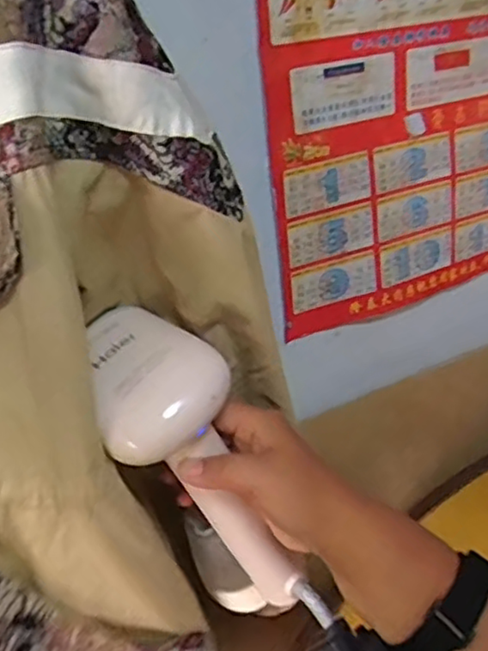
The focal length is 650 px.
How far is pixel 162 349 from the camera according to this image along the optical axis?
42.7 centimetres

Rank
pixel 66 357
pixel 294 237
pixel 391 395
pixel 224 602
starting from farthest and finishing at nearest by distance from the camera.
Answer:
1. pixel 391 395
2. pixel 294 237
3. pixel 224 602
4. pixel 66 357

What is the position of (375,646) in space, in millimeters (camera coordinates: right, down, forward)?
(85, 205, 431)

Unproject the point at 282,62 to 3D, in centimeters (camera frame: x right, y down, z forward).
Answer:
(3.1, -21.1, 50.6)

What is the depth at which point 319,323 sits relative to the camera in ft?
2.08

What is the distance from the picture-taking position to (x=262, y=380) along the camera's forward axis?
19.65 inches

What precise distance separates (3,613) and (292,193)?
0.38 meters

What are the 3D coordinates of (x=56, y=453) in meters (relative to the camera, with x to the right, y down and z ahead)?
(-0.110, 0.074, 0.389)

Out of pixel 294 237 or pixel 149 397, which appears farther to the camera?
pixel 294 237

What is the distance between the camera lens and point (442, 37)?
0.57 metres

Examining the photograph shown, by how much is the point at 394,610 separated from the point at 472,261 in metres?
0.43

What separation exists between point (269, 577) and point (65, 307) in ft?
0.87

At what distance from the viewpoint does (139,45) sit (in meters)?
0.37

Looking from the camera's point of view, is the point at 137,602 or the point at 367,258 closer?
the point at 137,602

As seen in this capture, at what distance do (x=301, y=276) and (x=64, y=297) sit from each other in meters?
0.28

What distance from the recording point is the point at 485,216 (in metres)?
0.70

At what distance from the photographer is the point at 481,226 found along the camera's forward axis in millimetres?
700

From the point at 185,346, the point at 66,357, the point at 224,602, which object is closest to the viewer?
the point at 66,357

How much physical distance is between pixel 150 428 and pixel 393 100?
1.194 feet

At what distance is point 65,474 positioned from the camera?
391 millimetres

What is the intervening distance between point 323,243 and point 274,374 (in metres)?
0.16

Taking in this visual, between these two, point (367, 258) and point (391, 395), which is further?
point (391, 395)

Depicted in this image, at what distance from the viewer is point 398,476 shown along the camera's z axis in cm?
77.6
